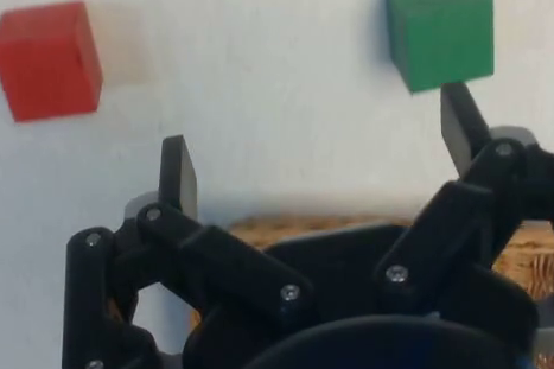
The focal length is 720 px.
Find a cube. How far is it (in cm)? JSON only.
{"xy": [440, 13], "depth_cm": 39.9}
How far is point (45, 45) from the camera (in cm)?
39.7
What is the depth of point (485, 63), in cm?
41.8
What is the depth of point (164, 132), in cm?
48.9
